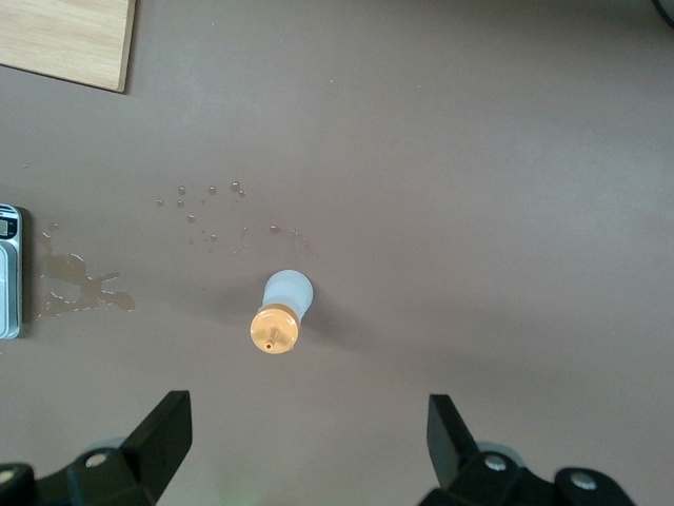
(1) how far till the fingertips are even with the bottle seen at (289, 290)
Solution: 363 mm
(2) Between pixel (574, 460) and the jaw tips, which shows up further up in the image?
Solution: the jaw tips
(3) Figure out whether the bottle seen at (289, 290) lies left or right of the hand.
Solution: left
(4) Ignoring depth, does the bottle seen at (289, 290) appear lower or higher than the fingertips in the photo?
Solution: higher
